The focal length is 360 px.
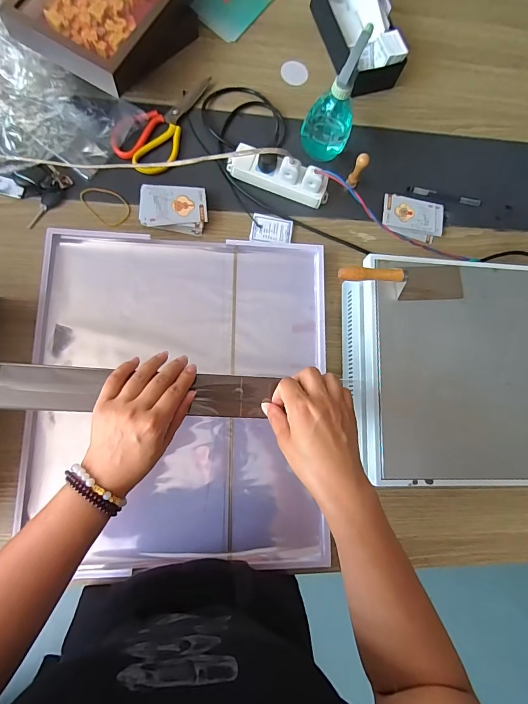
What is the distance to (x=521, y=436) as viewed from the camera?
504mm

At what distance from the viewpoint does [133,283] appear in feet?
1.998

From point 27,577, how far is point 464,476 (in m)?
0.495

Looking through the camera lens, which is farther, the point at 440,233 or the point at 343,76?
the point at 440,233

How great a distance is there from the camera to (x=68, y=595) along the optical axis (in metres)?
0.508

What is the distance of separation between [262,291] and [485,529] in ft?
1.776

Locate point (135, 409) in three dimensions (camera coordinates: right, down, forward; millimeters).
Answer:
(-120, 54, 339)

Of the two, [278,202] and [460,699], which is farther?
[278,202]

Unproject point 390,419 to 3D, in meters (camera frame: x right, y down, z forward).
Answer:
(0.169, 0.090, 0.483)

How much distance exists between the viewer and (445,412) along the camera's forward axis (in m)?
0.494

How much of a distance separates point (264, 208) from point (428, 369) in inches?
15.47

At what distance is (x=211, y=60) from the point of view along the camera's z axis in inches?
26.84

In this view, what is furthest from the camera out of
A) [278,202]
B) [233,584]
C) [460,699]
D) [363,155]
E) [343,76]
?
[278,202]

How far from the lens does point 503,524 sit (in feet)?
1.995

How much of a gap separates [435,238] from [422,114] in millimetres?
256

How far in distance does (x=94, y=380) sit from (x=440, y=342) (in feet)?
1.479

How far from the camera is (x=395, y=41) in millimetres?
648

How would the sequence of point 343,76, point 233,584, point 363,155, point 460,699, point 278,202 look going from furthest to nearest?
point 278,202 → point 363,155 → point 343,76 → point 233,584 → point 460,699

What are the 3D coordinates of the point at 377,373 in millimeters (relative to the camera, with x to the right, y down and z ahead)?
(155, 29, 495)

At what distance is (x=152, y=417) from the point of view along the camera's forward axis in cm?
33.6

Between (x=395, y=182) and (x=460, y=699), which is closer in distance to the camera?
(x=460, y=699)

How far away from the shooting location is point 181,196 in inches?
24.21

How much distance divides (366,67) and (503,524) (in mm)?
844
